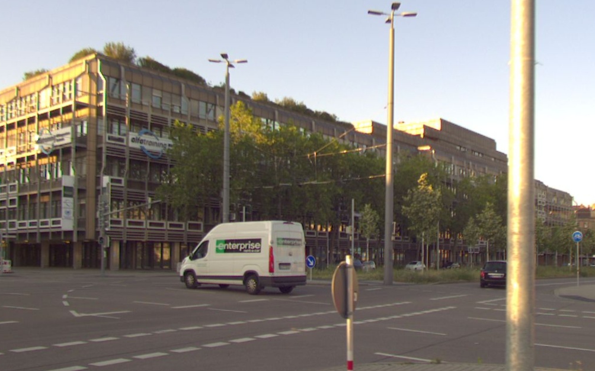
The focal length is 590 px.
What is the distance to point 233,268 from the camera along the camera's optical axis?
22589 millimetres

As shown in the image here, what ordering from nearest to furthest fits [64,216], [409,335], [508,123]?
[508,123] < [409,335] < [64,216]

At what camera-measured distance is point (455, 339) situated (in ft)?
38.3

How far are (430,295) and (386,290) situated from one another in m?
3.22

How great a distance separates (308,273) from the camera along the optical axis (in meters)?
21.7

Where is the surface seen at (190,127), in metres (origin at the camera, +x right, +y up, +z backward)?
(-10.42, 5.44, -59.40)

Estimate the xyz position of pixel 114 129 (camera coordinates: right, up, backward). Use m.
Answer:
(-18.58, 5.48, -62.24)

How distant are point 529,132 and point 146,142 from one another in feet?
197

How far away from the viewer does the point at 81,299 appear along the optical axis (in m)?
20.0

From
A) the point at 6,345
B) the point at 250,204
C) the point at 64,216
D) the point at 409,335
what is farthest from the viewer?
the point at 250,204

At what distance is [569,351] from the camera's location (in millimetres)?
9923

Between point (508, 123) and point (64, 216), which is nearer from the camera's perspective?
point (508, 123)

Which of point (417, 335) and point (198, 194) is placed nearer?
point (417, 335)

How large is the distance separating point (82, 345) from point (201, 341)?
6.50 ft

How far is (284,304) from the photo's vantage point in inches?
775

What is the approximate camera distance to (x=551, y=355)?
9482 millimetres

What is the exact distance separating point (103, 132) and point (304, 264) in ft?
167

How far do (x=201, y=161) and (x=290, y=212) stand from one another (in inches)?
499

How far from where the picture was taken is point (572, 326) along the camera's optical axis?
48.6 feet

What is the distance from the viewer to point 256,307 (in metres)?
18.4

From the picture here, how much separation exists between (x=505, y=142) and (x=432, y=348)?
5.97 metres

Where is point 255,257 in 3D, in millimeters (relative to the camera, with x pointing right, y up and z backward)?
(-1533, -2600, -21841)

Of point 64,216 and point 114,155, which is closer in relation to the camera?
point 64,216
